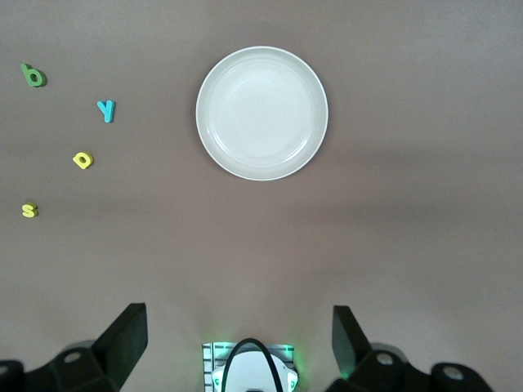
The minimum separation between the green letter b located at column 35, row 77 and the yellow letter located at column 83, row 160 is 10.8cm.
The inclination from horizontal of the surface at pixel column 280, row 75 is 10 deg.
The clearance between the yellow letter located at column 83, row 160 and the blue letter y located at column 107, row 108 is 6.5cm.
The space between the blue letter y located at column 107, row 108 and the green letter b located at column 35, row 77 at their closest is 7.8cm.
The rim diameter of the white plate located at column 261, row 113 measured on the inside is 18.7cm.
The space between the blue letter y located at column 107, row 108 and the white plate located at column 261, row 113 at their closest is 13.3cm.
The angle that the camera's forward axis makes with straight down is 22 deg.
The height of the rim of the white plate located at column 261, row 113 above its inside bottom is 2.0cm.
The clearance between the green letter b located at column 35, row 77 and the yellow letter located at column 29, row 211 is 20.2cm.
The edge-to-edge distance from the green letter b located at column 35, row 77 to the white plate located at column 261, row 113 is 23.1cm.
